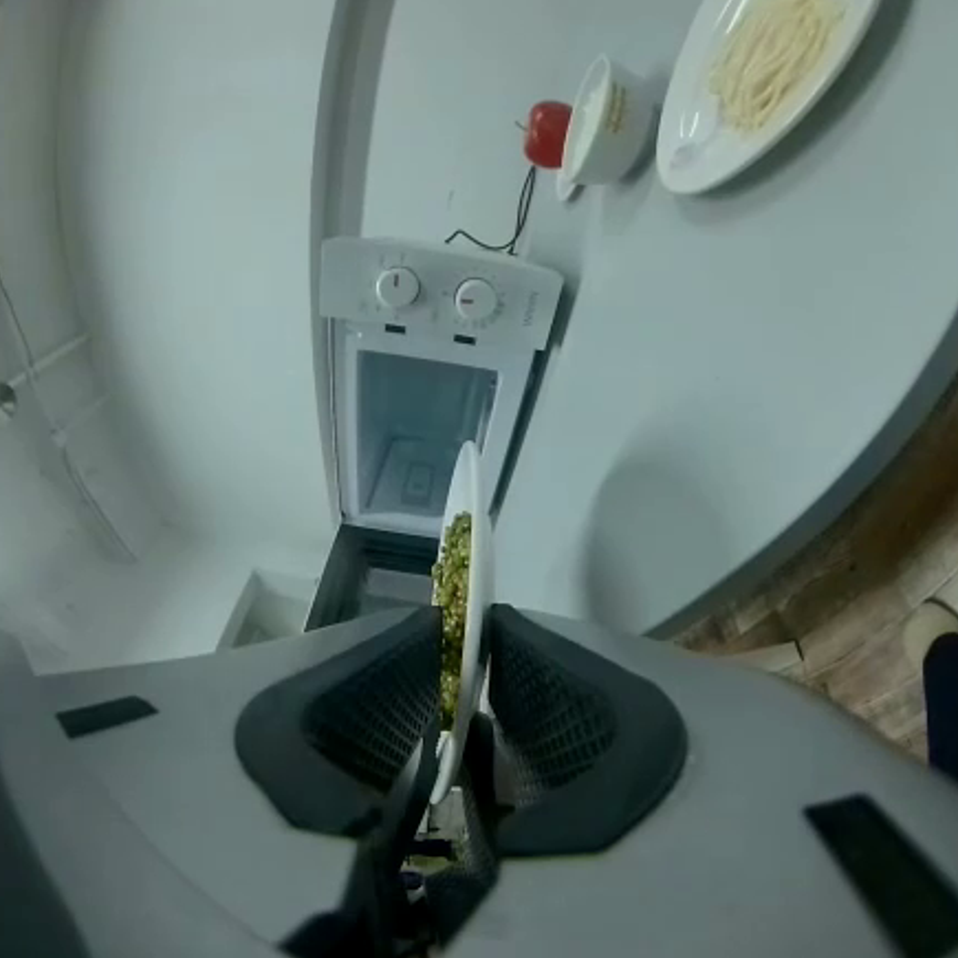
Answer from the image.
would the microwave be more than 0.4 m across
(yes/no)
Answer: No.
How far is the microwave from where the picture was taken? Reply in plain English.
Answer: Maybe 0.366 m.
